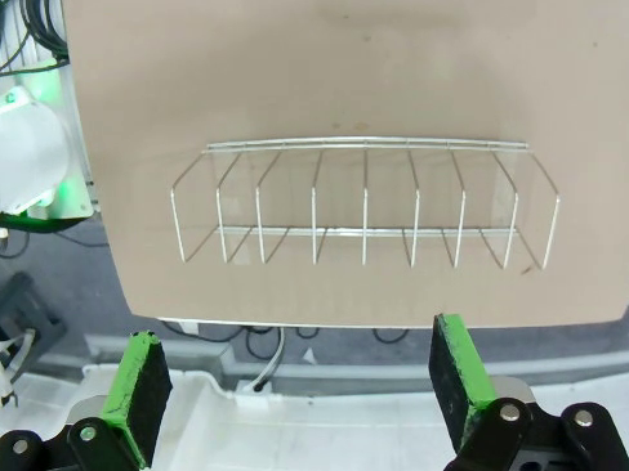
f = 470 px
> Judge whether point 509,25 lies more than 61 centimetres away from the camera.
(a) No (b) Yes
a
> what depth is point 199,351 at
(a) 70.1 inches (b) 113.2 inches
a
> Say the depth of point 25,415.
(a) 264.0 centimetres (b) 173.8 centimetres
b
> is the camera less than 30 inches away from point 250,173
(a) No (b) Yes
b
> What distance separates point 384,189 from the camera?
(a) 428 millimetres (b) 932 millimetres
a
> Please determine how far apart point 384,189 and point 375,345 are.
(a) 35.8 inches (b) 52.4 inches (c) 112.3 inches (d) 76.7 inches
b
